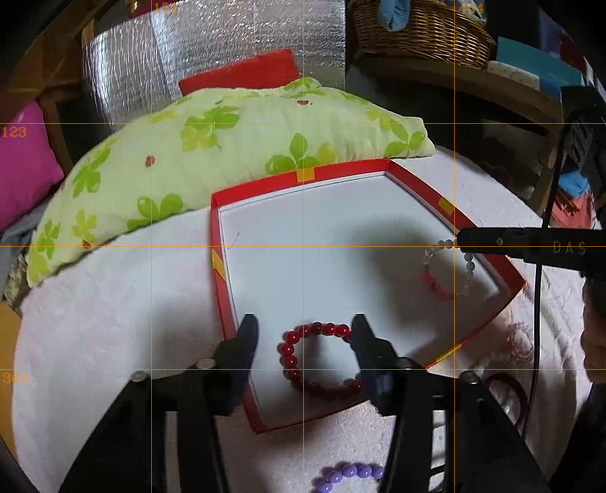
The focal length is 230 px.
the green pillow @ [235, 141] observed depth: 12 in
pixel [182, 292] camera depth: 8 in
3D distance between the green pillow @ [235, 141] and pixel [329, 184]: 6 in
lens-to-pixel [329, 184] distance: 12 in
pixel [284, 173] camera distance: 11 in
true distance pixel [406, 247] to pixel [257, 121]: 11 in
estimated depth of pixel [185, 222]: 11 in
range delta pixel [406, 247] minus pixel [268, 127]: -3 in
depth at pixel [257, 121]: 12 in
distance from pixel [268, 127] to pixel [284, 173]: 4 in
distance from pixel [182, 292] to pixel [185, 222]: 5 in
